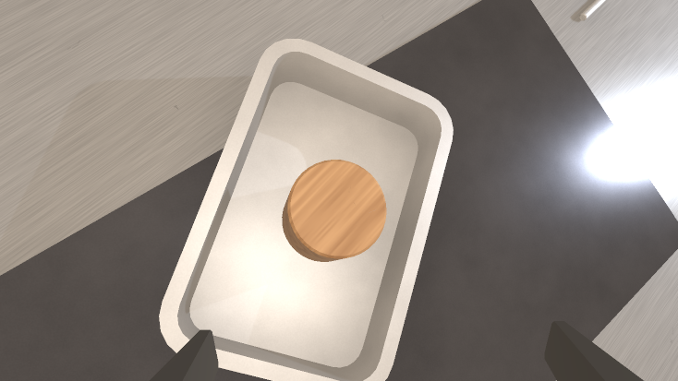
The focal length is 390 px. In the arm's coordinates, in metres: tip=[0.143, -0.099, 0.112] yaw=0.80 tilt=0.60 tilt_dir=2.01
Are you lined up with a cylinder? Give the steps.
Cylinder: at (333, 211)
Going straight down, the gripper lands at: (325, 312)
Error right in the image ≈ -0.003 m
Error up in the image ≈ 0.052 m
Image right, in the arm's axes = (cos(yaw), sin(yaw)) = (cos(0.80), sin(0.80)) = (0.697, 0.717)
Image up, in the arm's axes = (-sin(yaw), cos(yaw)) = (-0.717, 0.697)
Move = error right × image right + error up × image up = -0.003 × (0.697, 0.717) + 0.052 × (-0.717, 0.697) = (-0.039, 0.034) m
Goal = tip + move = (0.143, -0.099) + (-0.039, 0.034) = (0.104, -0.065) m
Distance to move = √((-0.039)² + 0.034²) = 0.052 m
Lined up (within 0.02 m)? 0.052 ≥ 0.02, so no
